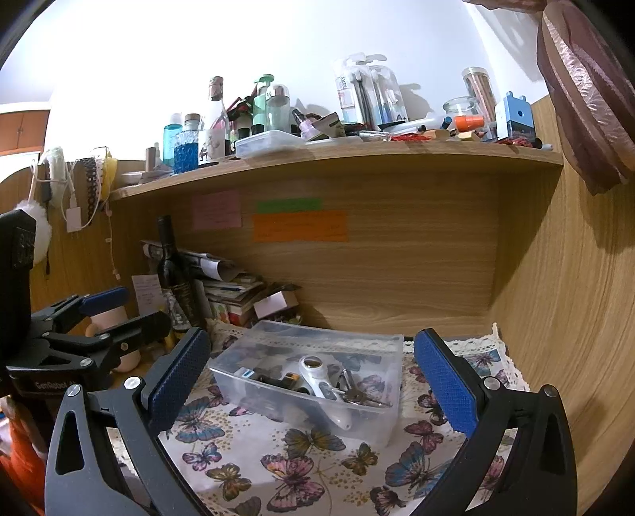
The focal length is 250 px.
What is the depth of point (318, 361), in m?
0.374
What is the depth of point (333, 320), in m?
0.536
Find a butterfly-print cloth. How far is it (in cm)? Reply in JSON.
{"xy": [245, 463], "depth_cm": 21.6}
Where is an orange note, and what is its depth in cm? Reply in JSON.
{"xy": [309, 226], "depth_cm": 49.9}
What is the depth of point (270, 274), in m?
0.553
